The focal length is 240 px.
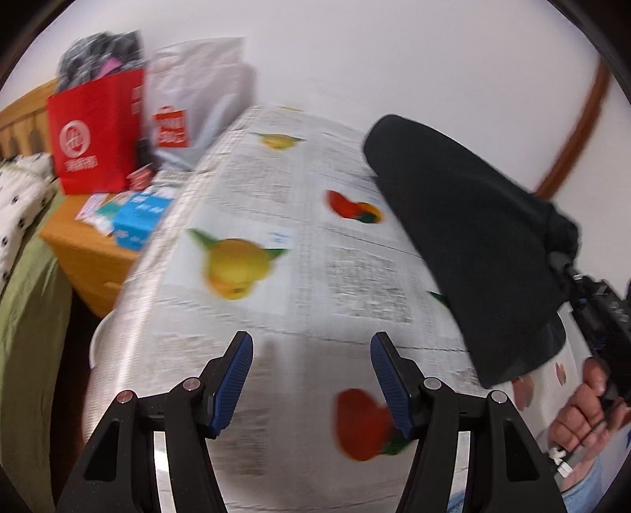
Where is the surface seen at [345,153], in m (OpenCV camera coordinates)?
(0.054, -0.200, 0.377)

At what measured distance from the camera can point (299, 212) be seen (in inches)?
9.36

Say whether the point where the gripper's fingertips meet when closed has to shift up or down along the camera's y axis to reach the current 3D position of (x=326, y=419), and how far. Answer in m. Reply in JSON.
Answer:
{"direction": "down", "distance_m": 0.057}

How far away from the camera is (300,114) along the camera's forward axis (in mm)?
448

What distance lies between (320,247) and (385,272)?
67 millimetres

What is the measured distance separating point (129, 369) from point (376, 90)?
647 mm

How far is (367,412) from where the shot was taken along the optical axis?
0.14m

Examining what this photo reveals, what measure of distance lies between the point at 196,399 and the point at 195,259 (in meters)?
0.12

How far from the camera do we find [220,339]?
0.461 ft

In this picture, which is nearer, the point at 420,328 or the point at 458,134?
the point at 420,328

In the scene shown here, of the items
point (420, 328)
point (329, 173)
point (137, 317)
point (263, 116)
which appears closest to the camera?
point (137, 317)

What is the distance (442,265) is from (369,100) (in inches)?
18.28

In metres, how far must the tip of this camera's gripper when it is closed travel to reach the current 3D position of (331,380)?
0.04

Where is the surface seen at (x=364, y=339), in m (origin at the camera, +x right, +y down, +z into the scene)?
(0.037, 0.049, 0.172)

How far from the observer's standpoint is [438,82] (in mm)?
406

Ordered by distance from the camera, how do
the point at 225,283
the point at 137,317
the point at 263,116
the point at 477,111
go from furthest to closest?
the point at 477,111, the point at 263,116, the point at 225,283, the point at 137,317

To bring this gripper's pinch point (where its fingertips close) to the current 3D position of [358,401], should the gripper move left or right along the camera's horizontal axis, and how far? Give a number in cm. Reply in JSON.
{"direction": "right", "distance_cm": 3.0}

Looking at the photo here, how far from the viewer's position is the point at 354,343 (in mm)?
170

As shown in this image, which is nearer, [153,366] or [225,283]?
[153,366]

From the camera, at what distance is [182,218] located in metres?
0.19

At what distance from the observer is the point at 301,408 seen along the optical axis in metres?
0.13

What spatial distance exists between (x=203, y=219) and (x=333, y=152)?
254 millimetres

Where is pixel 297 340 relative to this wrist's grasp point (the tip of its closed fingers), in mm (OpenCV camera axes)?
(-10, 11, 28)

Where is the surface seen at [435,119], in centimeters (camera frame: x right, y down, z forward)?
(31.7, -39.8, 48.8)

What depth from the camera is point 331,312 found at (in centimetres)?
17.8

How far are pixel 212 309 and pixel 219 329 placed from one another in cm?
1.5
